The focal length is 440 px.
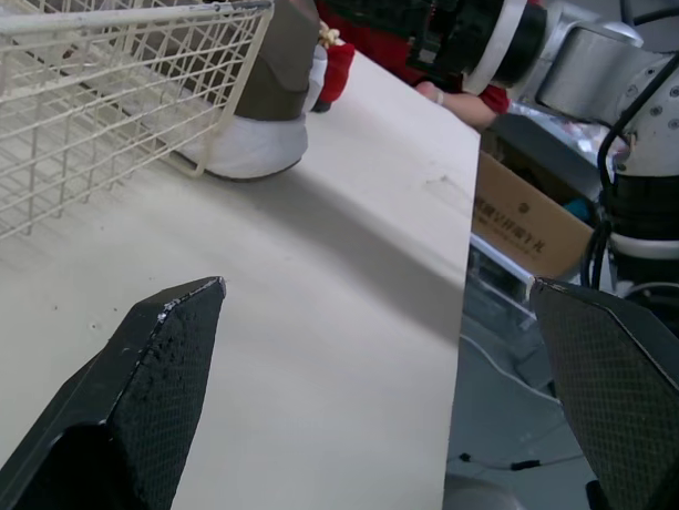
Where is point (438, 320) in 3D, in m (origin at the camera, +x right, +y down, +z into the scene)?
(0.062, 0.042, 0.277)

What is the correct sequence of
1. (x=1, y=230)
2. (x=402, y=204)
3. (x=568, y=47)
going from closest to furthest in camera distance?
(x=1, y=230), (x=568, y=47), (x=402, y=204)

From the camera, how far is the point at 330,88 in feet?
1.303

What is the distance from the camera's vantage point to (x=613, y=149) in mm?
289

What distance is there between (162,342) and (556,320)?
0.247 ft

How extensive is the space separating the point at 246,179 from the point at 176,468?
218 millimetres

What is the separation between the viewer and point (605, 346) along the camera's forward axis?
0.239 feet

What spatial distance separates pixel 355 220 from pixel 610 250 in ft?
0.565

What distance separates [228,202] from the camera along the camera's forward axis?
9.79 inches

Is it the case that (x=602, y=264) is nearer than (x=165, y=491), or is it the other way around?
(x=165, y=491)

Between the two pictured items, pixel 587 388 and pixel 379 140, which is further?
pixel 379 140

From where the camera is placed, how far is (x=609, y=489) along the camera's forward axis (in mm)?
72

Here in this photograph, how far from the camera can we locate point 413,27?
23.7 centimetres

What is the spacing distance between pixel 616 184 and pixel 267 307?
0.224 m

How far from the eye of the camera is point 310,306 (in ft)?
0.741

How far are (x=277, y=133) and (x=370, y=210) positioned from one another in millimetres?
94

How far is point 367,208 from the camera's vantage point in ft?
1.077

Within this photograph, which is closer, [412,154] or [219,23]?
[219,23]

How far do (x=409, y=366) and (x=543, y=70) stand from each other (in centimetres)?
18.7

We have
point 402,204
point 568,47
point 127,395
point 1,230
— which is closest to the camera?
point 127,395

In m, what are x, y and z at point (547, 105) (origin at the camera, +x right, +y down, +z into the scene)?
(0.127, -0.091, 0.265)

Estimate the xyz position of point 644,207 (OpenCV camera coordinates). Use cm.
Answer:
(18.1, -2.8, 25.9)

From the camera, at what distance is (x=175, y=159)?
0.245 meters
